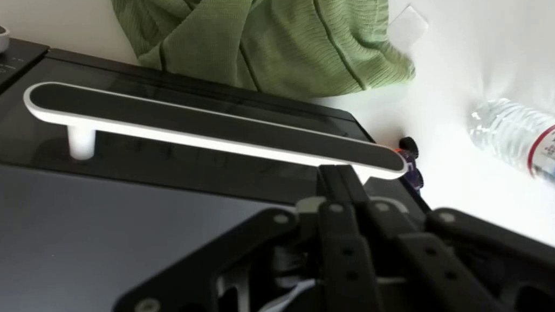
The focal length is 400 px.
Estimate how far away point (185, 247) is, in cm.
23.8
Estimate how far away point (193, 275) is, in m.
0.10
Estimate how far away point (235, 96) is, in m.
0.36
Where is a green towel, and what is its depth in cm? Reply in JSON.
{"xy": [261, 20], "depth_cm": 37.2}
